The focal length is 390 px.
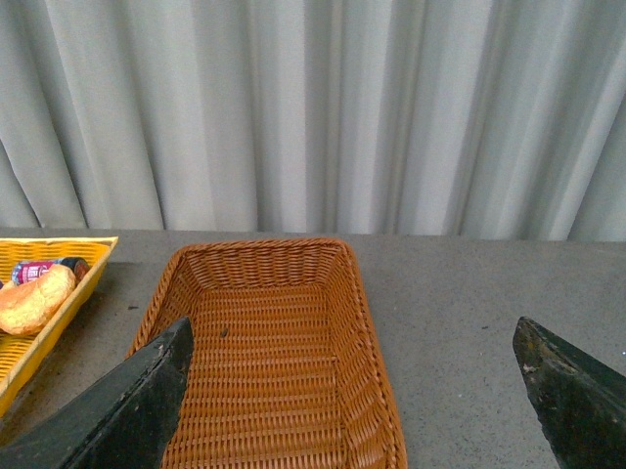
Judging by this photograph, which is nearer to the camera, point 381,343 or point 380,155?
point 381,343

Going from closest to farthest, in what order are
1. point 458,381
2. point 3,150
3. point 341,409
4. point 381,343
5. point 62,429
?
point 62,429, point 341,409, point 458,381, point 381,343, point 3,150

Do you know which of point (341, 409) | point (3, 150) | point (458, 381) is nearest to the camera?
point (341, 409)

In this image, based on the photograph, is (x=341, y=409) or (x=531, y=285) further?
(x=531, y=285)

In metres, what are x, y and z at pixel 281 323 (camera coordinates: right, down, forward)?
(-0.040, 0.104, 0.480)

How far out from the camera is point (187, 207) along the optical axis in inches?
27.34

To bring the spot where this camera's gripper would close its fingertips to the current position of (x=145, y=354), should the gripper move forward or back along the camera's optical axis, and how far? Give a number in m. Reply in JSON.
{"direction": "back", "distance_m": 0.019}

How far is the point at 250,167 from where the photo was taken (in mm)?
664

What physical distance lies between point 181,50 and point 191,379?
0.445 meters

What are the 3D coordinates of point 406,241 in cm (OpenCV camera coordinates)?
(16.4, 0.4, 69.0)

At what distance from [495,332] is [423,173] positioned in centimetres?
29.6

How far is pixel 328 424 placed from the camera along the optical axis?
1.194ft

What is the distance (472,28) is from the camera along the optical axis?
1.747ft

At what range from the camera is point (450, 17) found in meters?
0.539

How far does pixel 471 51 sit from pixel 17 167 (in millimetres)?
728

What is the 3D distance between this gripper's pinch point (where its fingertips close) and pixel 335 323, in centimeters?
37.5

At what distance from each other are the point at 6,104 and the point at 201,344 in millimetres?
476

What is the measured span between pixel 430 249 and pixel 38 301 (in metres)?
0.568

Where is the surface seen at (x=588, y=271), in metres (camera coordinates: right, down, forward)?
(0.433, 0.050, 0.607)

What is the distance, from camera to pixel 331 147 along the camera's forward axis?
66.5 cm

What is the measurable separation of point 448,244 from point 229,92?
1.446ft

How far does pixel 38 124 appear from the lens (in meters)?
0.606

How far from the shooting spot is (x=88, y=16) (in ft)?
1.706

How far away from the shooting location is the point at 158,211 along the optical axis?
703mm

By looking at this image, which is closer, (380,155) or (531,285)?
(531,285)

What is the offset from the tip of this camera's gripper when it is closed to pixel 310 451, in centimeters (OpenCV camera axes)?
(-1.0, 16.4, 23.9)

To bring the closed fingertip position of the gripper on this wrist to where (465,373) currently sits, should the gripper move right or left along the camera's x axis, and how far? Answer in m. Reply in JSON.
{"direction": "right", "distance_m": 0.161}
